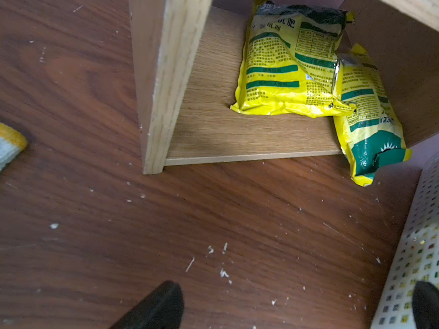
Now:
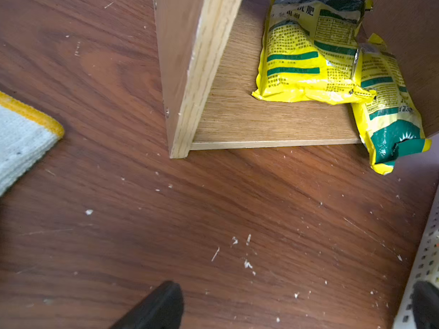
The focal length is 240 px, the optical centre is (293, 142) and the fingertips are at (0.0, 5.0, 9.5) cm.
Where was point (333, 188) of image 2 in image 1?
[313, 194]
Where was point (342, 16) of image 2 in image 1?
[323, 29]
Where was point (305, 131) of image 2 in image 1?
[286, 144]
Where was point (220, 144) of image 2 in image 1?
[196, 159]
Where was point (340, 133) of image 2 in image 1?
[321, 145]
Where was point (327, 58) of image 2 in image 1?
[307, 71]
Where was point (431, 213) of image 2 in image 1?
[409, 215]
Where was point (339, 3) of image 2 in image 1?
[320, 16]
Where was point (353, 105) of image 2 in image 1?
[334, 117]
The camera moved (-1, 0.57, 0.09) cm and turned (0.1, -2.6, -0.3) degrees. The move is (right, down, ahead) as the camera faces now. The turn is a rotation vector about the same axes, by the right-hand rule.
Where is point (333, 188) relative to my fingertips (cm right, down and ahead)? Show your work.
In image 1: (313, 194)
Lens distortion: small
Corrected for the turn = (313, 194) rotated by (-0.1, 2.6, 0.3) degrees = (324, 195)
Parallax in x = 324 - 333 = -9 px, too small to triangulate
Depth ≈ 24.3 cm
Right of the camera ≈ 4.1 cm
Down from the camera ≈ 4.4 cm
From the fingertips = (right, down, depth) - fingertips = (4.1, 4.4, 24.3) - (0.0, 5.0, 9.5) = (4.1, -0.6, 14.8) cm
Between the fingers? no
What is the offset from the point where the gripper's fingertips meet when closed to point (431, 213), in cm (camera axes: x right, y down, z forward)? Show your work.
In image 1: (409, 215)
Lens distortion: small
Corrected for the turn = (409, 215) rotated by (-0.1, 2.6, 0.3) degrees = (422, 218)
Parallax in x = 422 - 431 = -9 px, too small to triangulate
Depth ≈ 29.1 cm
Right of the camera ≈ 16.8 cm
Down from the camera ≈ 8.1 cm
From the fingertips = (right, down, depth) - fingertips = (16.8, 8.1, 29.1) - (0.0, 5.0, 9.5) = (16.8, 3.1, 19.6) cm
Between the fingers? no
